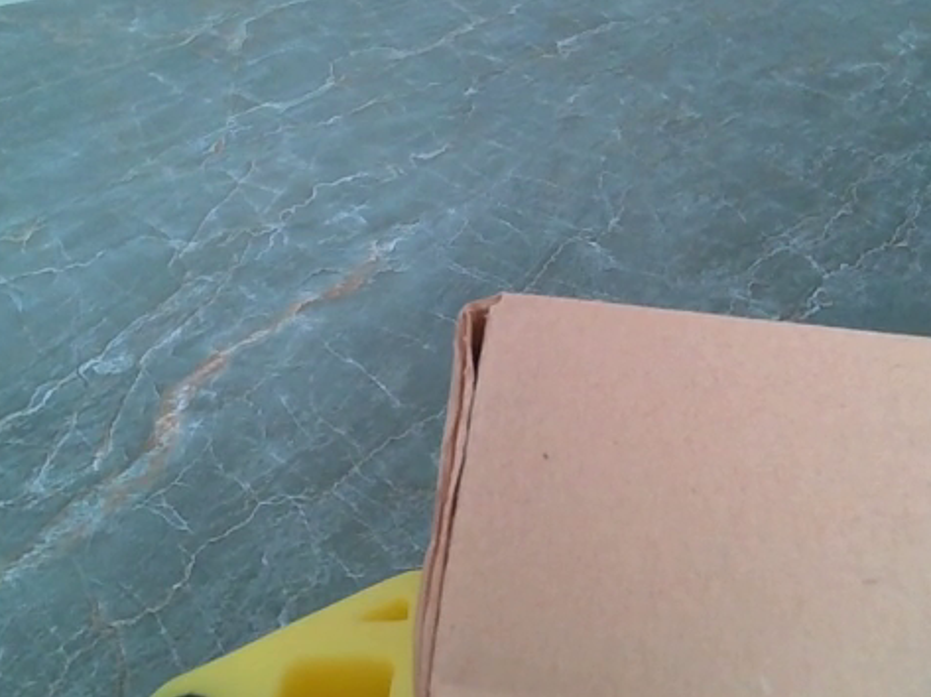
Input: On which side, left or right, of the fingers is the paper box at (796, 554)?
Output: right
